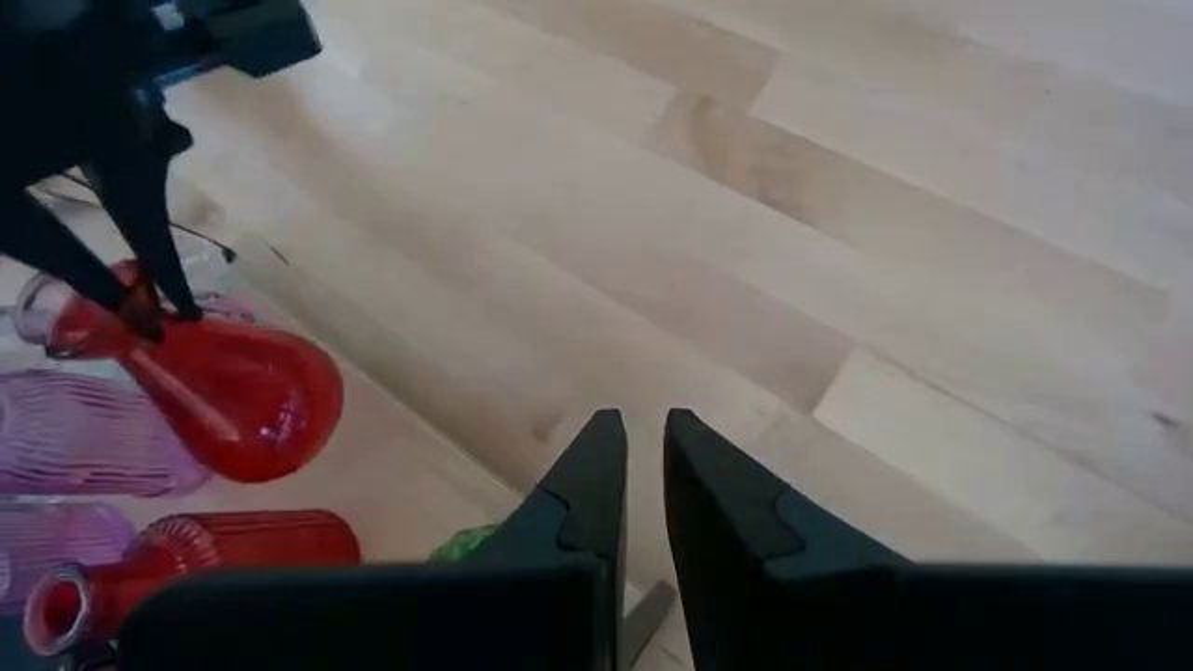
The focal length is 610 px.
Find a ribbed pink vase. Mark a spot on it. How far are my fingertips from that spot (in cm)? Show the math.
Where the fingertips would meet: at (651, 436), depth ≈ 10.9 cm
Ribbed pink vase: at (88, 440), depth ≈ 30.4 cm
Ahead = object depth - fingertip depth = 30.4 - 10.9 = 19.5 cm
Right of the fingertips ≈ -26.7 cm
Down from the fingertips ≈ 3.6 cm
Total distance = √(ahead² + right² + down²) = √(19.5² + (-26.7)² + 3.6²) = 33.3 cm
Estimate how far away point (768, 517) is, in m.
0.067
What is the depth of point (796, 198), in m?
0.347
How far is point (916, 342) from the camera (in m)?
0.311
